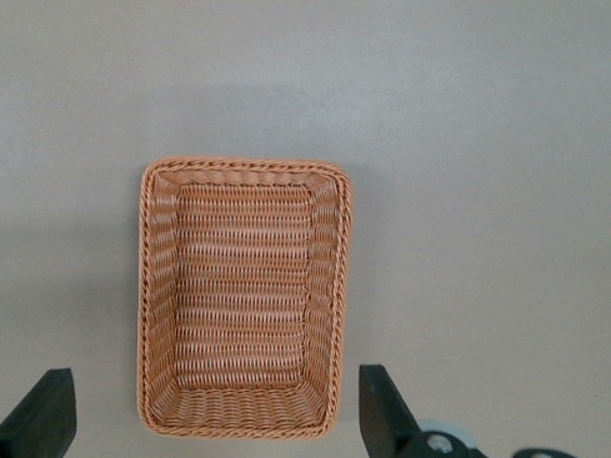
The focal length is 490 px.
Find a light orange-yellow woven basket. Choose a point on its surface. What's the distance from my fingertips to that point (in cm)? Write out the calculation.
Where the fingertips would meet: pixel (217, 374), depth ≈ 16.4 cm
Light orange-yellow woven basket: pixel (244, 237), depth ≈ 61.9 cm
Forward = object depth - fingertip depth = 61.9 - 16.4 = 45.5 cm
Right of the fingertips ≈ 0.4 cm
Down from the fingertips ≈ -1.0 cm
Total distance = √(forward² + right² + down²) = √(45.5² + 0.4² + (-1.0)²) = 45.5 cm
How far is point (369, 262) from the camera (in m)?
0.626
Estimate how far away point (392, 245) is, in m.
0.624
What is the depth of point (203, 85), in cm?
60.0
